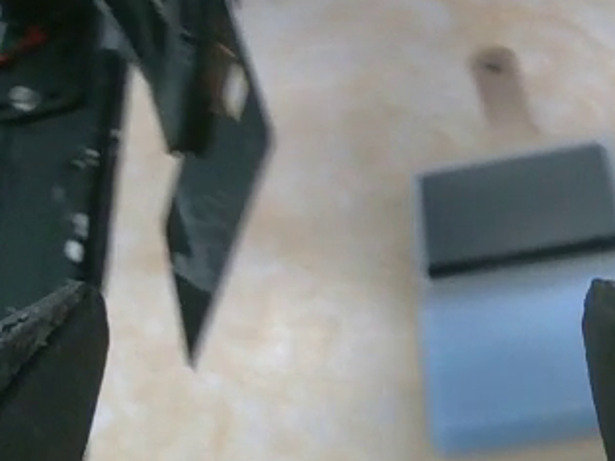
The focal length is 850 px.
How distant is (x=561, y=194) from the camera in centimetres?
36.7

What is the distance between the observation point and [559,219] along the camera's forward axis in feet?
1.188

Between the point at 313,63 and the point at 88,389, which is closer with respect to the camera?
the point at 88,389

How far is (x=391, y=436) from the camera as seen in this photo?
34.7cm

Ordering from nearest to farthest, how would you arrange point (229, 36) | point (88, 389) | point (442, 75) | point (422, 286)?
point (88, 389) → point (229, 36) → point (422, 286) → point (442, 75)

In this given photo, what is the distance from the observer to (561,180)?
37.1cm

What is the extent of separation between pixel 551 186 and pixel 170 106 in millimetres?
203

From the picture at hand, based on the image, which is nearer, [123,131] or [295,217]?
[295,217]

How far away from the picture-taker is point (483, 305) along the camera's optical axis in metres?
0.353

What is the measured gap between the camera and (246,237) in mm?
423

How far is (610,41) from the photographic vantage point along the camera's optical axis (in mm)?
411

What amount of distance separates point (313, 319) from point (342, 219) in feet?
0.173

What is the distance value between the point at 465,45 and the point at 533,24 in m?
0.037

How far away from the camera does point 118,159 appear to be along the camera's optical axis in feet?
1.579

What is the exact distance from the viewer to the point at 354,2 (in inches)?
19.13

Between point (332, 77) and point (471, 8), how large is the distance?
0.085 m

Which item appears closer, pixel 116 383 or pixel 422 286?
pixel 422 286

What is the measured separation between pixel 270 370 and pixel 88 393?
24.2cm

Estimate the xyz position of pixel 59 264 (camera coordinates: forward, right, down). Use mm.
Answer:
(452, -128, 17)

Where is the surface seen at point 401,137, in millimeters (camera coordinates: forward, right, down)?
(423, 48, -47)

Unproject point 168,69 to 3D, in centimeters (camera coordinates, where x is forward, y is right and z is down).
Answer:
(23.2, -3.7, -4.4)

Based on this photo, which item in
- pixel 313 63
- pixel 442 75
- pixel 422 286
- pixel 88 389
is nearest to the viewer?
pixel 88 389

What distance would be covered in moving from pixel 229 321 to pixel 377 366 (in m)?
0.077
